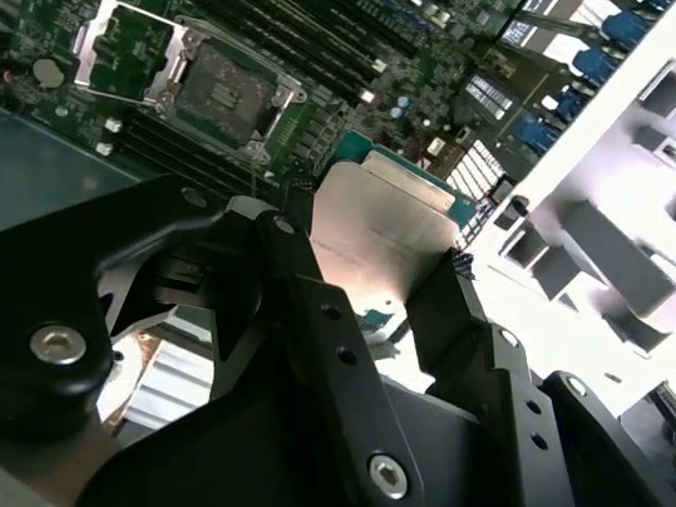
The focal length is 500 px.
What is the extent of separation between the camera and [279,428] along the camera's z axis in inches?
2.75

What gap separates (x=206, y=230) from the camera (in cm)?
10.3

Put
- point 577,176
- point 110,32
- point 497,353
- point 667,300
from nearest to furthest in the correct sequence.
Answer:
point 497,353
point 667,300
point 110,32
point 577,176

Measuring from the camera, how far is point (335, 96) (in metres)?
0.367

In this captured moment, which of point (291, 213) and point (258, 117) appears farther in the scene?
point (258, 117)

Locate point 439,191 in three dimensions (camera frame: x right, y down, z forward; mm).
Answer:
(28, -17, 139)

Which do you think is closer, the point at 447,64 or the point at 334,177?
the point at 334,177

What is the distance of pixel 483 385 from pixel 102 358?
73mm

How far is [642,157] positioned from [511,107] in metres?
0.203

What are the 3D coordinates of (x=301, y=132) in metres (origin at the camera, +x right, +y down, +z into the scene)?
(-0.028, -0.092, 0.380)

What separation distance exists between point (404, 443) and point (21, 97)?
1.327ft

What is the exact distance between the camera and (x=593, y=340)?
515mm

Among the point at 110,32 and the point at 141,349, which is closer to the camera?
the point at 110,32

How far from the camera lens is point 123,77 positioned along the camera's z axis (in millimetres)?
357

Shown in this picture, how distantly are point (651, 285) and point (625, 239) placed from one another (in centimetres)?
5.6

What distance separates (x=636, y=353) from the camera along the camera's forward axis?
0.525 metres

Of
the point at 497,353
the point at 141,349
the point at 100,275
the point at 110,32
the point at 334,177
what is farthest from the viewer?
the point at 141,349

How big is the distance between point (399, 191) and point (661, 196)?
39.1 centimetres

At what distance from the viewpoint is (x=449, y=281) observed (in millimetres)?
140

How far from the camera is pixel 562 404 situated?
10.6 centimetres

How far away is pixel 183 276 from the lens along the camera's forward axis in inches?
4.02

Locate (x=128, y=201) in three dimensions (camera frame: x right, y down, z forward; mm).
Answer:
(-40, -10, 94)

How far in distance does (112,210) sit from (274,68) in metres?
0.293
